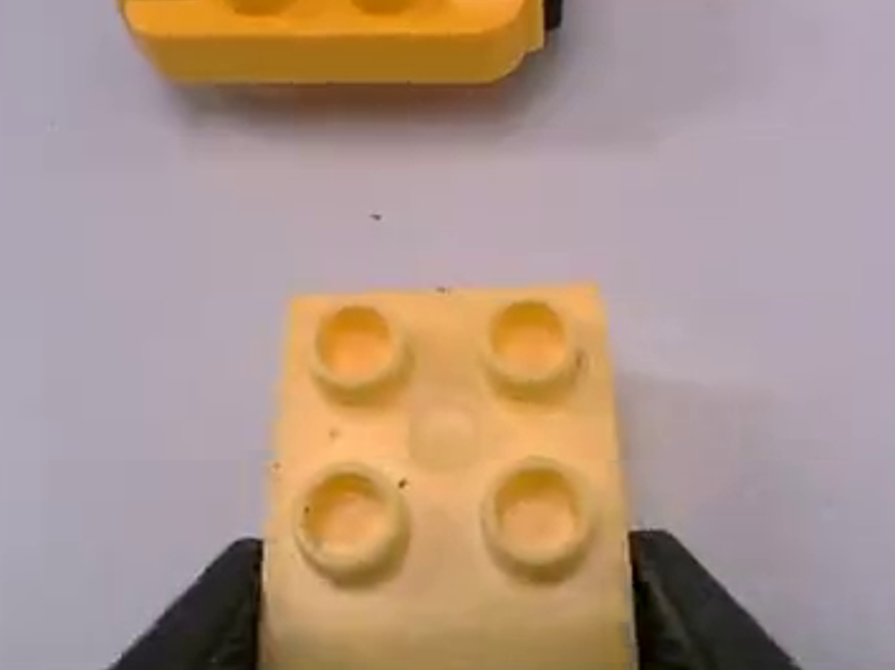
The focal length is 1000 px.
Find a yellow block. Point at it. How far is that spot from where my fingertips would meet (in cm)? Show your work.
Where the fingertips would meet: pixel (457, 592), depth ≈ 9.5 cm
Yellow block: pixel (451, 666), depth ≈ 8.2 cm
Ahead = object depth − fingertip depth = 8.2 − 9.5 = -1.3 cm
Right of the fingertips ≈ -0.1 cm
Down from the fingertips ≈ 0.2 cm
Straight-line distance = √(ahead² + right² + down²) = √((-1.3)² + (-0.1)² + 0.2²) = 1.3 cm
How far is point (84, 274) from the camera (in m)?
0.130
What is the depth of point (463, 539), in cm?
8.7
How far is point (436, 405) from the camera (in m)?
0.093
